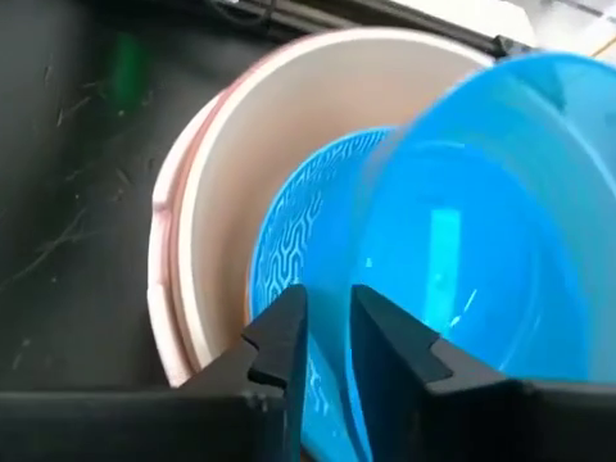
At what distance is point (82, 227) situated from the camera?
192 millimetres

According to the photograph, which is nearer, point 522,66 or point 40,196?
point 522,66

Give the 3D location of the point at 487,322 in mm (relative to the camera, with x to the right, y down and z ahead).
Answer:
(63, 32, 150)

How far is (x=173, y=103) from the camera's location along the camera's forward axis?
245 mm

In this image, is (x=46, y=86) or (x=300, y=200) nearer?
(x=300, y=200)

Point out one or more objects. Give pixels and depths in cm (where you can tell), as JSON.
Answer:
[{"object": "cream bowl", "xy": [254, 141]}, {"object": "patterned teal-blue bowl", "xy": [299, 244], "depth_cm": 12.7}]

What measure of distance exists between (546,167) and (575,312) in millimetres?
53

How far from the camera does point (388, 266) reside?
0.135 metres

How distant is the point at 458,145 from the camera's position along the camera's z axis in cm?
14.4

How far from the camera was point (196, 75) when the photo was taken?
0.861 feet

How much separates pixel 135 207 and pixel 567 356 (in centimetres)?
19.5

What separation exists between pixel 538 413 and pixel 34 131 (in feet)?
0.789

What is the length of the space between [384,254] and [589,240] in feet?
0.266

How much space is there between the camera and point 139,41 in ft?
0.842

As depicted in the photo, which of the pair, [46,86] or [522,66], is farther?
[46,86]

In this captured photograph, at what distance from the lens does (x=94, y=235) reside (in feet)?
0.631

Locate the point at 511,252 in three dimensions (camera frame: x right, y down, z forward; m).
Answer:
(0.073, 0.008, 0.155)

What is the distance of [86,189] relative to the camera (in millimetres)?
201
